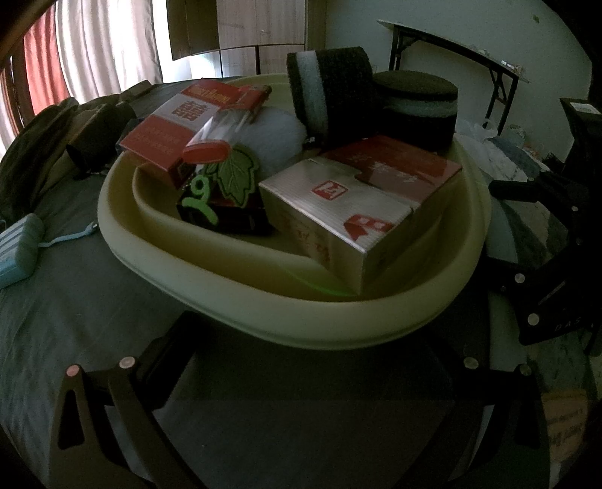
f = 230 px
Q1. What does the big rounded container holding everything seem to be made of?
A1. Smooth plastic

Q2. Would you say the point at (128, 131) is behind the cream-coloured oval plastic basin located at (376, 320), depth-wise, from the camera's view? (yes/no)
A2. yes

Q3. Give me the range from the camera to the silver-and-red rectangular carton located at (350, 199).
A3. 0.075 m

Q4. How much distance separates the camera from the green leaf-shaped tag located at (226, 196)?
A4. 0.101 m

Q5. Tell me the distance from the viewpoint to the red-and-white flat box located at (177, 124).
A5. 0.112 m

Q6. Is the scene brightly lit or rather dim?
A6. Rather dim

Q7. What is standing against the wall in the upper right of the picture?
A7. It is a narrow table with dark legs.

